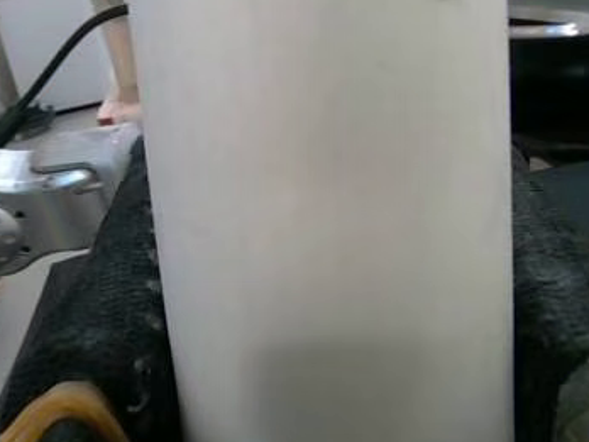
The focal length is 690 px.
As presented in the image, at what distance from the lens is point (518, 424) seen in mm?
67

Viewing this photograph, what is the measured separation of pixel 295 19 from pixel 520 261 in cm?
3.3

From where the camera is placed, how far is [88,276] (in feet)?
0.219

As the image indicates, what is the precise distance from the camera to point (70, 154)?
1.080 feet

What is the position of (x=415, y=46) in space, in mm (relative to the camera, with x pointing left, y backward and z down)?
(-10, -54, -14)

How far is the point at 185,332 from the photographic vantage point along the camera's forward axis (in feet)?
0.199

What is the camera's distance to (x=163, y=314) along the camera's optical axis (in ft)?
0.211

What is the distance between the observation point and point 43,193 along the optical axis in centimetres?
31.4

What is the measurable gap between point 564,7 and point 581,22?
5.5cm

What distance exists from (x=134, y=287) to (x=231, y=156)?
0.058 ft

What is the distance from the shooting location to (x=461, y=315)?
6.0cm

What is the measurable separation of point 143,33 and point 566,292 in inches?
1.77

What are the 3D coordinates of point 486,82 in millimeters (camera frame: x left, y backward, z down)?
(-16, -58, -12)

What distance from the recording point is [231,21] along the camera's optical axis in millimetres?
54

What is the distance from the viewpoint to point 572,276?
0.065m

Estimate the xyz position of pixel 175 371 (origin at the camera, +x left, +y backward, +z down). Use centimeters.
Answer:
(1.1, -6.4, 1.4)

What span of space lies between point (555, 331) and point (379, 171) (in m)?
0.022

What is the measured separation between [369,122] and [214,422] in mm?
30
